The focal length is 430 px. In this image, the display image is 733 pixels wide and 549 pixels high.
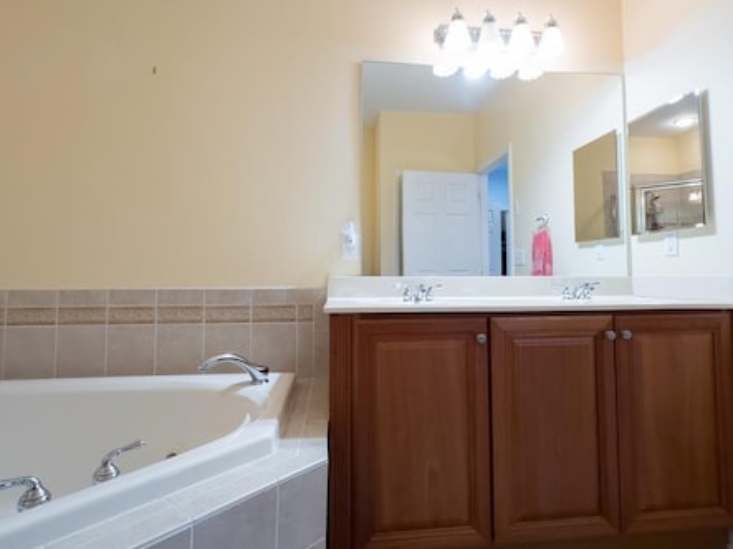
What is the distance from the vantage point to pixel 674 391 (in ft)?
4.70

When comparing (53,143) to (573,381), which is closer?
(573,381)

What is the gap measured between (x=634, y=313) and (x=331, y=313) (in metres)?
1.02

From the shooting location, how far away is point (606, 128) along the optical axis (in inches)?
76.6

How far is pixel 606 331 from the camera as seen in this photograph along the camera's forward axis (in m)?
1.41

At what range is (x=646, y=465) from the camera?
1415 millimetres

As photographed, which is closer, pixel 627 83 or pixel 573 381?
pixel 573 381

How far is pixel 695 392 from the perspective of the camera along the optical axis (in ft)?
4.73

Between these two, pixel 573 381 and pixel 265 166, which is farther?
pixel 265 166

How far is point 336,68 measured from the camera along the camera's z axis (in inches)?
72.1

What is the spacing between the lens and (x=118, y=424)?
5.01ft

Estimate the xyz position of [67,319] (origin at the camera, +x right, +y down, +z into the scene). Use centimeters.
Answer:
(-117, 17, 174)

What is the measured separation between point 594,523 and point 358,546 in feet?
2.47

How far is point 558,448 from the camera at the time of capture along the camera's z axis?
1391 mm

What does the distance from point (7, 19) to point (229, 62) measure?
86cm

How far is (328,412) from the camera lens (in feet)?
4.54

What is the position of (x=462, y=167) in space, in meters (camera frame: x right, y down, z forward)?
(0.43, -0.48, 1.89)

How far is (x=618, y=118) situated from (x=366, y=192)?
125cm

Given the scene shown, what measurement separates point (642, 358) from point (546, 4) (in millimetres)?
1619

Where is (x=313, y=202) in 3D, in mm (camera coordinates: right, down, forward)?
(-221, -313, 1831)

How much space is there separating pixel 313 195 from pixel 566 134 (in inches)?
47.7
